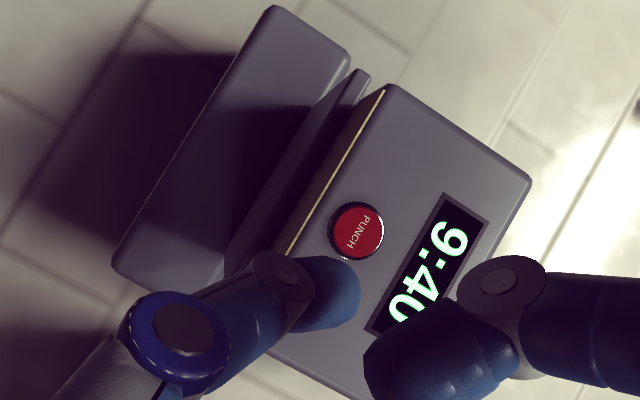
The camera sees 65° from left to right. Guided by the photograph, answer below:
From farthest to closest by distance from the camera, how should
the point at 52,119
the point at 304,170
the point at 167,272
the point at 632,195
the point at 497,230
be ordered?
1. the point at 632,195
2. the point at 52,119
3. the point at 497,230
4. the point at 167,272
5. the point at 304,170

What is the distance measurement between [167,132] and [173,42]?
7.0 cm

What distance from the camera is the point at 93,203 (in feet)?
1.26

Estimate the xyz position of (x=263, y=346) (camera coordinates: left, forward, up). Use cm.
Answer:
(1.1, 9.8, -2.9)

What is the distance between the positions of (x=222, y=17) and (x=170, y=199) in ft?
0.61

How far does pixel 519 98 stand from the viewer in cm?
44.6

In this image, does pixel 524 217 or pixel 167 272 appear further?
pixel 524 217

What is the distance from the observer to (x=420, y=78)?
429 millimetres

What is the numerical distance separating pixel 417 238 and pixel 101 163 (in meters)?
0.24

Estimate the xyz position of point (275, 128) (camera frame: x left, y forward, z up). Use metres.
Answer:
(0.025, 0.287, 0.041)

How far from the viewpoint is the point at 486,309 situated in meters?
0.09

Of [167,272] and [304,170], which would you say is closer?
[304,170]

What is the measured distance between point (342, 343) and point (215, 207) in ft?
0.36

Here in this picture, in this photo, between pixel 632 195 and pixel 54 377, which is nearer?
pixel 54 377

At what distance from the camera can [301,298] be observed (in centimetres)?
10.8

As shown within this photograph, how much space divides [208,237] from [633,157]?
0.41 meters

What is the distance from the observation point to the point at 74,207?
38.3 cm

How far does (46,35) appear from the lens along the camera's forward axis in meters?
0.38

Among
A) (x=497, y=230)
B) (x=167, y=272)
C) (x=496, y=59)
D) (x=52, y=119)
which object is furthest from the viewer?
(x=496, y=59)

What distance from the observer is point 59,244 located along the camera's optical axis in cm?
38.2

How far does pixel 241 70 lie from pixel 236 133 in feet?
0.12

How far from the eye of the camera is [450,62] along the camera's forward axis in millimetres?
433

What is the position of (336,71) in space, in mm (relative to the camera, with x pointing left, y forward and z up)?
(-10, 293, 75)
